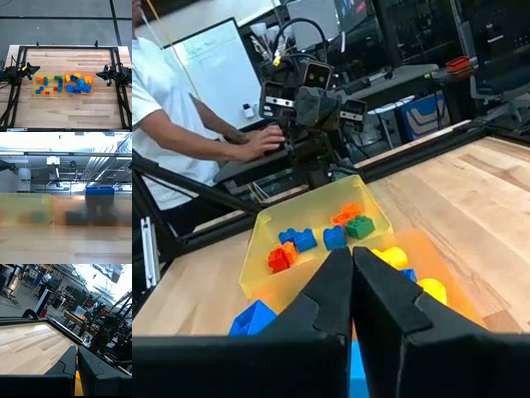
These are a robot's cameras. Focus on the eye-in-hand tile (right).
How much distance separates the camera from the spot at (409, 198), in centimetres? 62.2 centimetres
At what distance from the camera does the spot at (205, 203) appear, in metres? 0.928 metres
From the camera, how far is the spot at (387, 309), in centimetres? 6.7 centimetres
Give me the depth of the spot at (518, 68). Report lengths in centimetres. 287.9 centimetres
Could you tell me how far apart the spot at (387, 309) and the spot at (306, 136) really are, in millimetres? 655 millimetres
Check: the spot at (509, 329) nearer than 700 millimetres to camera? yes
